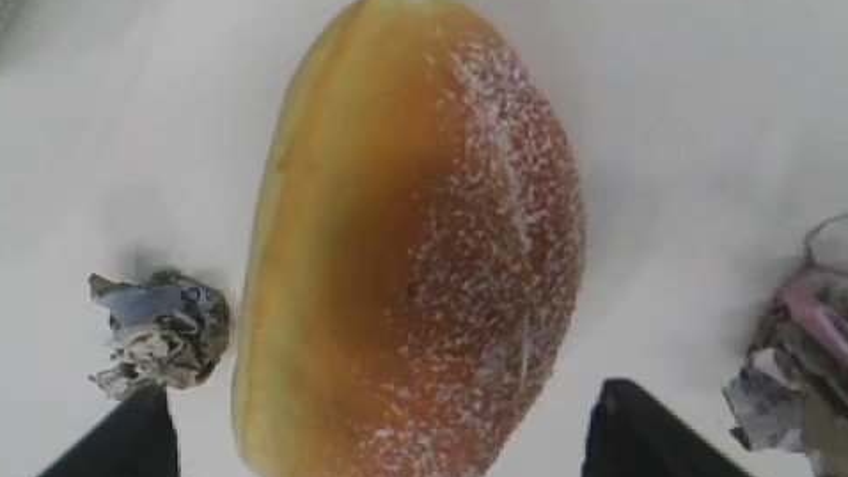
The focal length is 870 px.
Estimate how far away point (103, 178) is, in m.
0.22
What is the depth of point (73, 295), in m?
0.24
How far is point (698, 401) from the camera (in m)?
0.20
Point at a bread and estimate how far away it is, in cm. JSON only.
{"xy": [412, 250], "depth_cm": 14.0}
